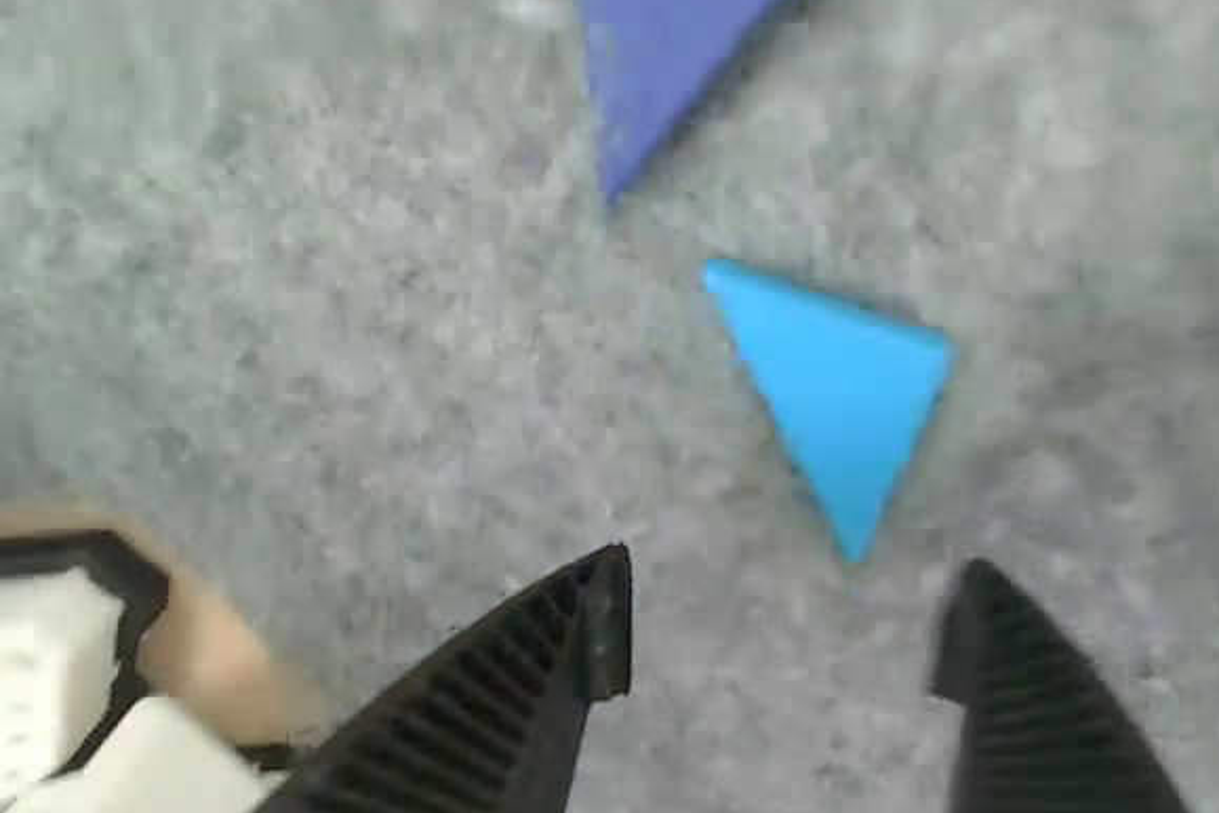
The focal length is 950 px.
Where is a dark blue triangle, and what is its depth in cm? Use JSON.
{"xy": [674, 9], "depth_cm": 11.3}
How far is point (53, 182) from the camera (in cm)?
12.9
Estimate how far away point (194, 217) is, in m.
0.130
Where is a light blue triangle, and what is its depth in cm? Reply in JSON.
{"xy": [841, 397], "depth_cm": 12.9}
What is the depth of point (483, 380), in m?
0.140
